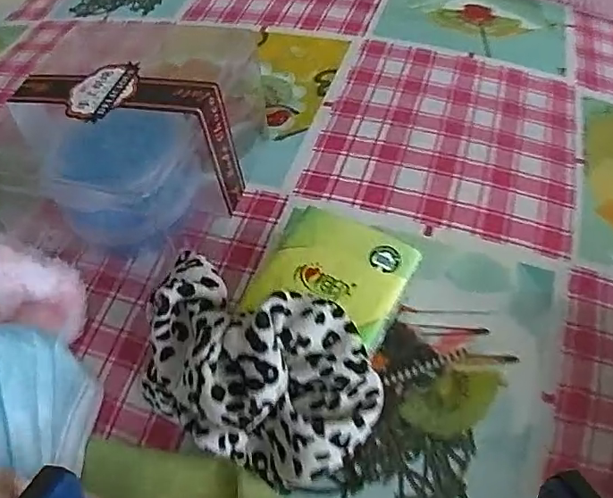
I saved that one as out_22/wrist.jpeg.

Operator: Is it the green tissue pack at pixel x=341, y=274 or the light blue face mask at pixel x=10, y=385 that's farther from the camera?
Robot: the green tissue pack
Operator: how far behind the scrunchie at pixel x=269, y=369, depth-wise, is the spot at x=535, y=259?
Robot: 7.2 centimeters
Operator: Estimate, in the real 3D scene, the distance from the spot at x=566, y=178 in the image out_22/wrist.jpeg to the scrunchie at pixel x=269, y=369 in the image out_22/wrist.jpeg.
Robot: 17.3 centimeters
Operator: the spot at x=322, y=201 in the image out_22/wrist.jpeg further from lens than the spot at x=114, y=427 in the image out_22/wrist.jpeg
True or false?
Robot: true
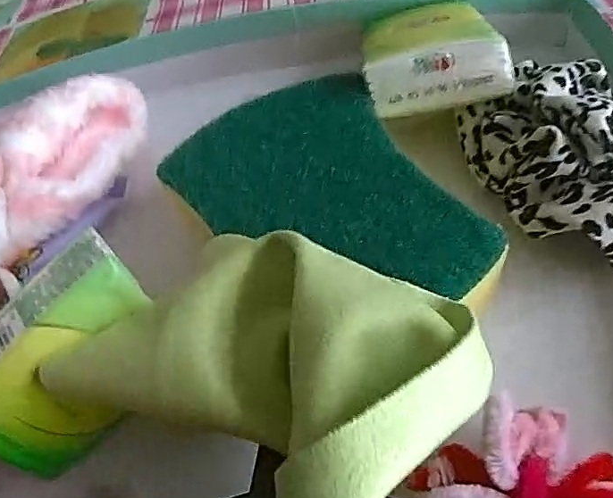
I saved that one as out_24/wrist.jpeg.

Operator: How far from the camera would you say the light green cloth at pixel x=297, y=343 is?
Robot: 10.3 centimeters
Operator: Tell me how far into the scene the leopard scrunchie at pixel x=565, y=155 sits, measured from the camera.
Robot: 14.3 centimeters
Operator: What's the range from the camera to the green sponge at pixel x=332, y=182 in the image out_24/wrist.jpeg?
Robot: 15.3 centimeters
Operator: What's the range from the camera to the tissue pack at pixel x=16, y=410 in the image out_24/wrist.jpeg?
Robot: 12.3 centimeters
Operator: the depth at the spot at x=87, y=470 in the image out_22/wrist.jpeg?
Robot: 17.4 centimeters
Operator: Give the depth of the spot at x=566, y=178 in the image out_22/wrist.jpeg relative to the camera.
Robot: 23.4 centimeters
